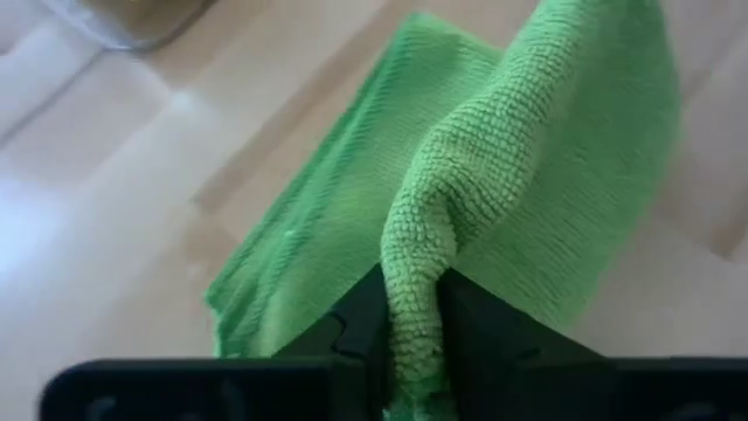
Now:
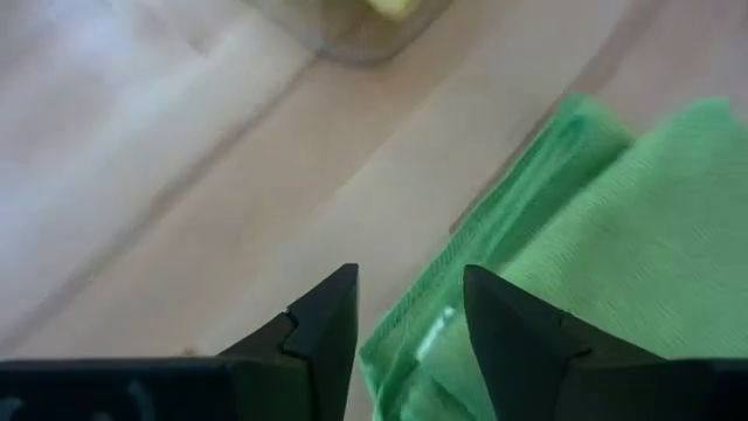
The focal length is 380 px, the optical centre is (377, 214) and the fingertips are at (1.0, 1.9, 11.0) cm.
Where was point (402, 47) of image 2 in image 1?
[180, 32]
